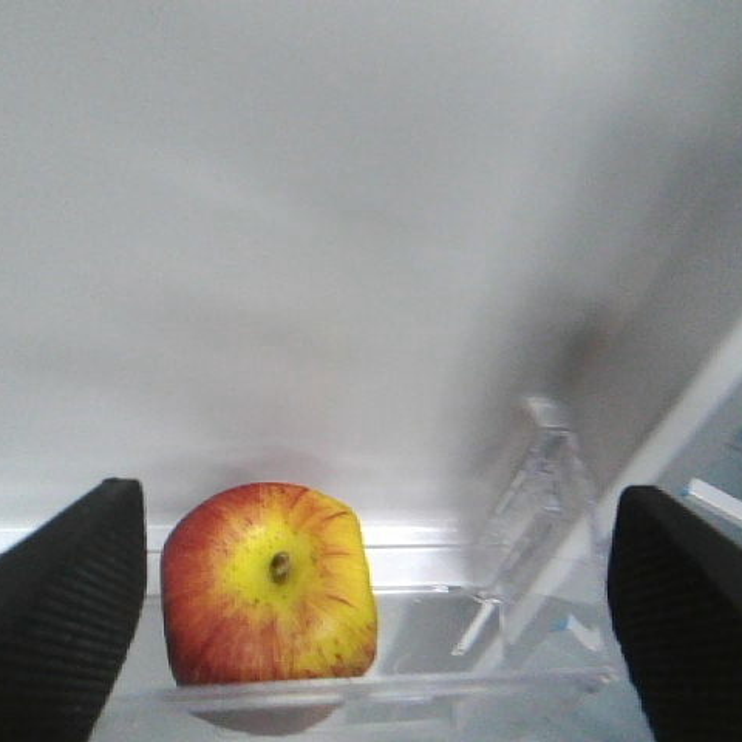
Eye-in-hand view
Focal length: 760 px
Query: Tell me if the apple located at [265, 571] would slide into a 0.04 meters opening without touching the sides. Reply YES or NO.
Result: NO
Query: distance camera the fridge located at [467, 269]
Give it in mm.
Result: 222 millimeters
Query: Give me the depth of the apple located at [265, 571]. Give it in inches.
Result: 8.6 inches
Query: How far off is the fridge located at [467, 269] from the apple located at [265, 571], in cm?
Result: 10.5 centimeters
